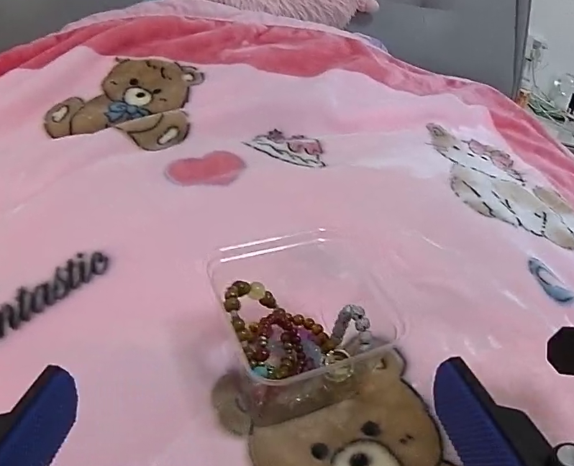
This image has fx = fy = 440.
Operator: depth of the point at column 501, row 416
Robot: Looks like 3.3 in.
Operator: Give the depth of the point at column 129, row 297 relative to the camera.
Robot: Somewhere near 11.6 in.
Operator: From where this photo was taken, how far away is the point at column 553, row 114?
Robot: Somewhere near 45.2 in.
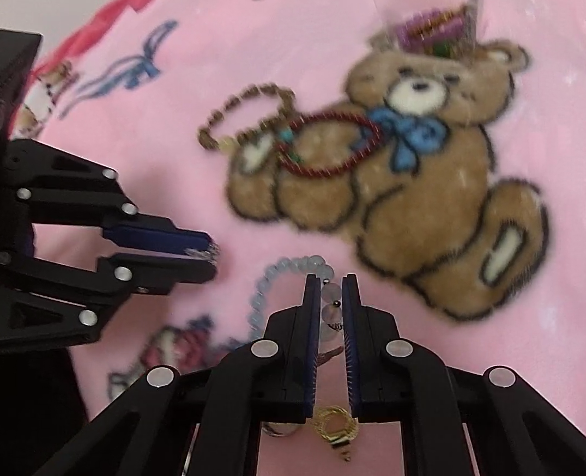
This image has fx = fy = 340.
Operator: depth of the point at column 67, row 119
Robot: Looks like 13.0 in.
Operator: Give the depth of the point at column 270, row 292 relative to the camera.
Robot: Somewhere near 6.9 in.
Operator: From where this photo was taken, how far away is the point at column 215, row 135?
Robot: Somewhere near 9.4 in.
